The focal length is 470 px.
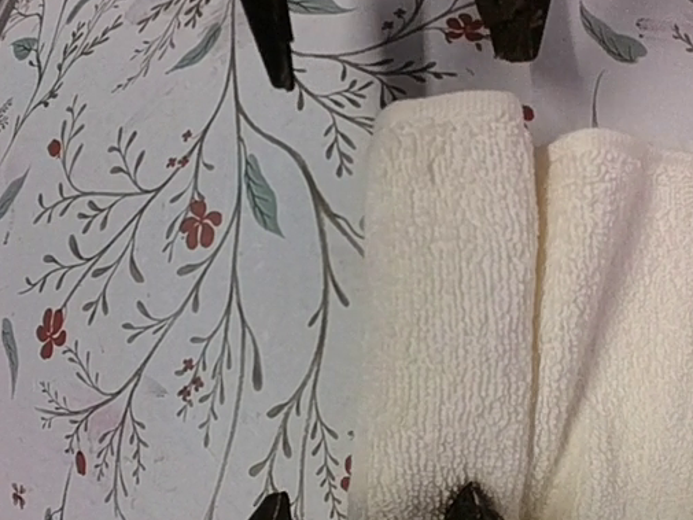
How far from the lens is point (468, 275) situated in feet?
0.29

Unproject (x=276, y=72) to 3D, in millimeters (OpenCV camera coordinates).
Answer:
(-15, -39, 92)

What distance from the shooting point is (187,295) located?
13.5 centimetres

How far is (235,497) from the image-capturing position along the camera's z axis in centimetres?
11.8

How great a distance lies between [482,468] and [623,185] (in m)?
0.07

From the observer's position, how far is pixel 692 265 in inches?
3.61

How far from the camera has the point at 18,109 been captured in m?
0.19

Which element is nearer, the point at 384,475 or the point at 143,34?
the point at 384,475

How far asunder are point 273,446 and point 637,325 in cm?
9.7

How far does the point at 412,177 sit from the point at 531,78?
0.205 ft

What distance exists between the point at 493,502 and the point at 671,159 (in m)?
0.10

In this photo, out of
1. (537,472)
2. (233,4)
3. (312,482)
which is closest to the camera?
(537,472)

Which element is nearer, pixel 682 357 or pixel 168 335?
pixel 682 357

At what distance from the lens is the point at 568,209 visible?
0.09 metres

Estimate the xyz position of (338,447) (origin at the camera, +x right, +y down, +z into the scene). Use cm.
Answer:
(-0.2, 4.9, 11.5)

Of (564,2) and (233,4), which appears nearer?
(564,2)

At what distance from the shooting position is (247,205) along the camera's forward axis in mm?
137

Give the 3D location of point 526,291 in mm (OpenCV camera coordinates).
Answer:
(35, 6, 86)

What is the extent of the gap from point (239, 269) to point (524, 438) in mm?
89

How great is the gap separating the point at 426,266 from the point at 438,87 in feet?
0.22

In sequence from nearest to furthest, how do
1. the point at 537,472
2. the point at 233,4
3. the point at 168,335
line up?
1. the point at 537,472
2. the point at 168,335
3. the point at 233,4

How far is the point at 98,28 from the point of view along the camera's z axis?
7.19 inches

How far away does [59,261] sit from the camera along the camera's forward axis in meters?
0.15
